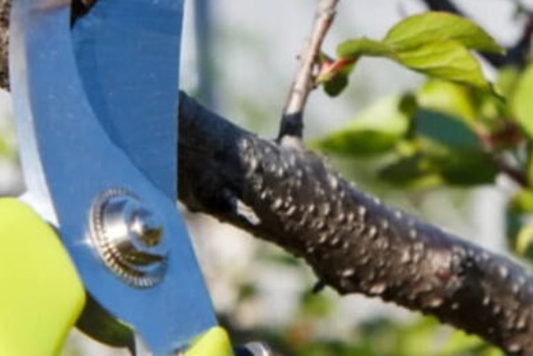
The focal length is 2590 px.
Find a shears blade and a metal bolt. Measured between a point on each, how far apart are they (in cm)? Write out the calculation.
Shears blade: pixel (105, 130), depth ≈ 46.9 cm
Metal bolt: pixel (127, 238), depth ≈ 45.9 cm
Difference in the image plane ≈ 1.9 cm
Depth difference = 46.9 - 45.9 = 1.0 cm
Straight-line distance = √(difference in the image plane² + depth difference²) = √(1.9² + 1.0²) = 2.1 cm
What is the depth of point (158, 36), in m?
0.486
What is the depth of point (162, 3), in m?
0.488
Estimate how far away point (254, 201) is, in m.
0.496
